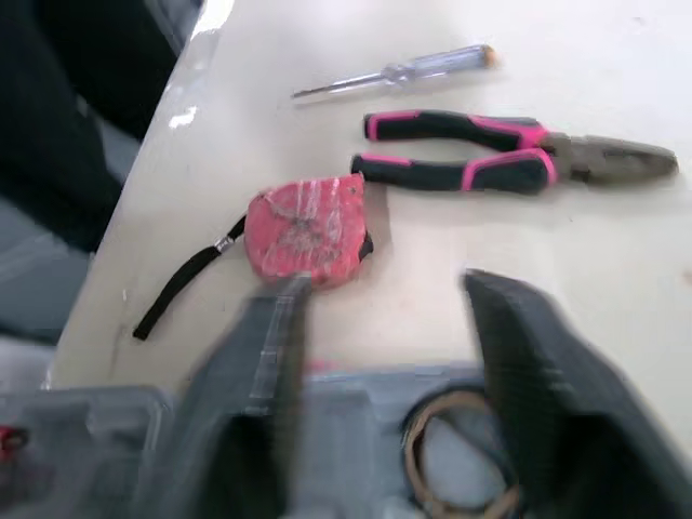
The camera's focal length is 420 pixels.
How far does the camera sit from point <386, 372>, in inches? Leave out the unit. 5.8
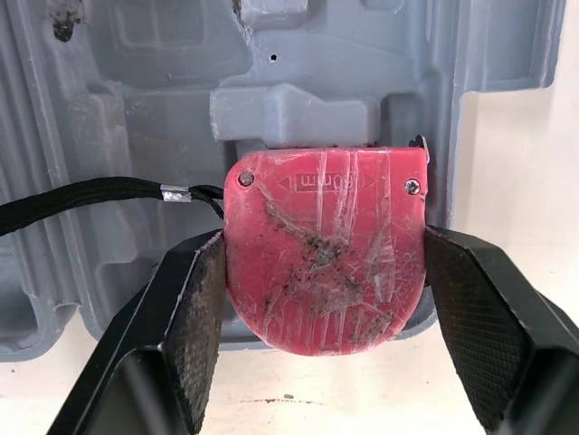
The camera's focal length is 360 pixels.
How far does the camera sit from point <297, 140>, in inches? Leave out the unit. 3.9
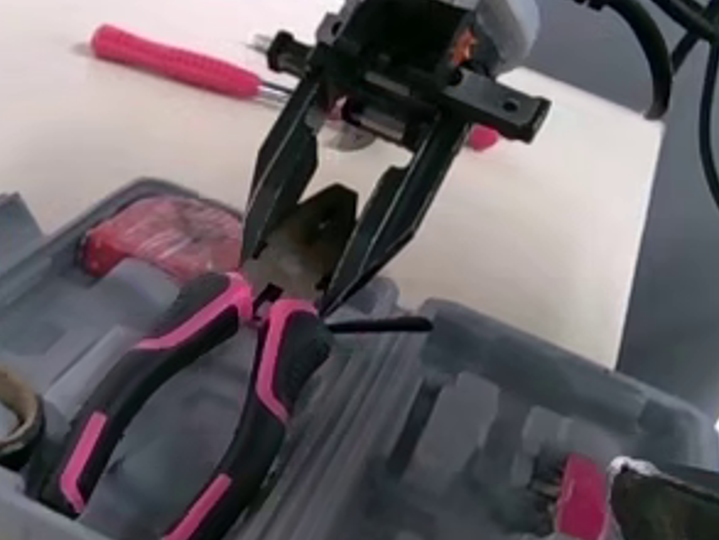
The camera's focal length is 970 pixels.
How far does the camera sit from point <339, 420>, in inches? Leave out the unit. 11.6
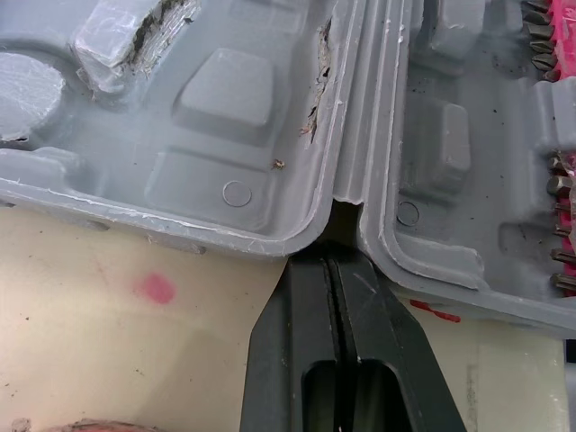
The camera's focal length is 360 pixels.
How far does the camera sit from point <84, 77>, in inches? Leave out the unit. 3.8
